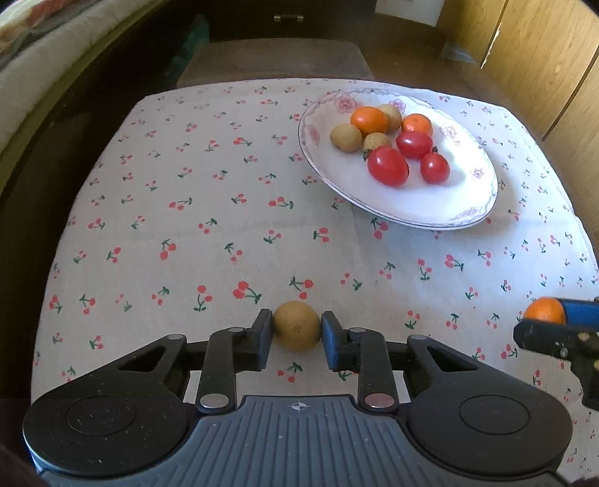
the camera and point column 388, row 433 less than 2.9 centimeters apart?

No

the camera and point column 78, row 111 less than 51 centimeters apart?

Yes

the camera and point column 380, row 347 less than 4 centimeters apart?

No

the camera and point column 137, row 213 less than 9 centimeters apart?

No

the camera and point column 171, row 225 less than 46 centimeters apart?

Yes

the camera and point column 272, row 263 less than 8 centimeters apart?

No

